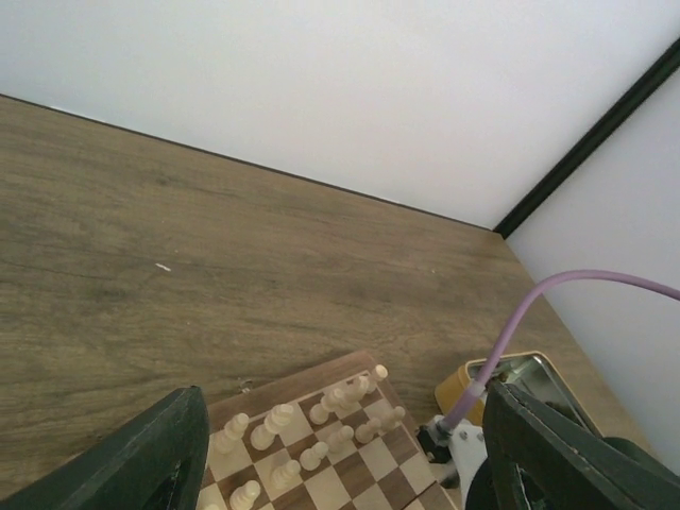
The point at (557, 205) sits 35.8 inches from the camera.
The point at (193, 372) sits 14.5 inches from the camera.
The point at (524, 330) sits 27.8 inches from the camera.
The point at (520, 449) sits 3.0 inches from the camera.
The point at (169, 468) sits 3.0 inches from the camera.
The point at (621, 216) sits 31.3 inches from the camera.
